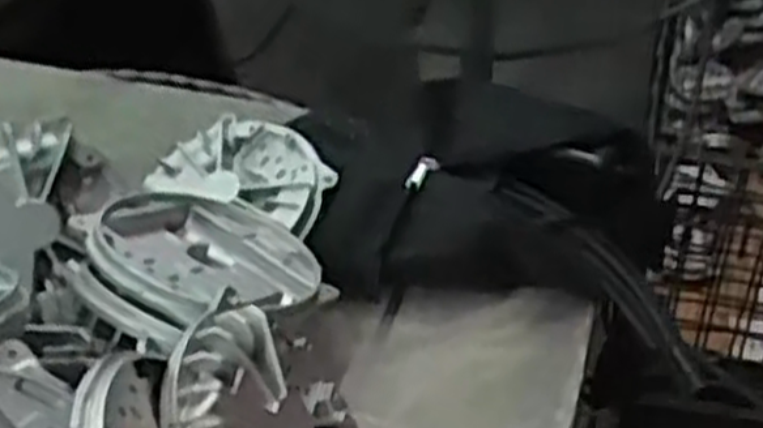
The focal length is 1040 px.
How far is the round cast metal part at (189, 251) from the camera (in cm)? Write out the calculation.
Edge pixels: (85, 246), (322, 276)
Physical size ≈ 11.7 cm
Size in pixels = √((322 - 85)² + (276 - 246)²) = 239 px
Depth = focal length · physical size / size in pixels = 1040 · 11.7 / 239 = 50.9 cm
